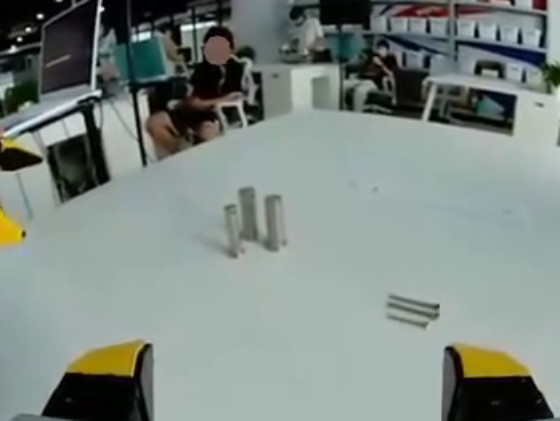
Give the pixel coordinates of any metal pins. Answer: (249, 220)
